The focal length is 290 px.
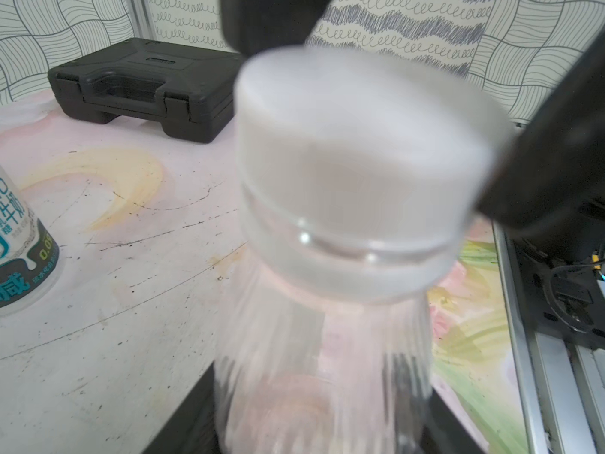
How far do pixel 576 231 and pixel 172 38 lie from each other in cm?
79.3

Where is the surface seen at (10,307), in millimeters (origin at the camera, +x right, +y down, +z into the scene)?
(-218, 55, 226)

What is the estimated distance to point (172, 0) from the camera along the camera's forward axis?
595 millimetres

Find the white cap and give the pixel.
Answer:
[354, 136]

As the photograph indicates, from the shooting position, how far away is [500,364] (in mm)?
225

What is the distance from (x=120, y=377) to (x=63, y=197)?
21.7 cm

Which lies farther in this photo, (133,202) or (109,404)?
(133,202)

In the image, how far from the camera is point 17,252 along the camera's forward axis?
0.695 ft

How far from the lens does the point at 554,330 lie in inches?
9.26

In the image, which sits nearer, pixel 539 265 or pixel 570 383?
pixel 570 383

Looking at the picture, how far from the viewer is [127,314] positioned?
237 millimetres

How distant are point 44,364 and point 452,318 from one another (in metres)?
0.309

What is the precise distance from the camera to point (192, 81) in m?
0.388

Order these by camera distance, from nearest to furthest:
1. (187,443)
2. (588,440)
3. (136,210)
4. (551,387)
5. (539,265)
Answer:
(187,443), (588,440), (551,387), (539,265), (136,210)

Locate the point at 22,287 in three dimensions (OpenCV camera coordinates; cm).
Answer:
(-20.8, 4.1, 22.4)

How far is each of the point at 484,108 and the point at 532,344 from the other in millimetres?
271

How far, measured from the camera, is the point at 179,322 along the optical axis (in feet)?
0.769

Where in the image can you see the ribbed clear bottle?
[323,358]

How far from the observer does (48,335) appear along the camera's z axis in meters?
0.224
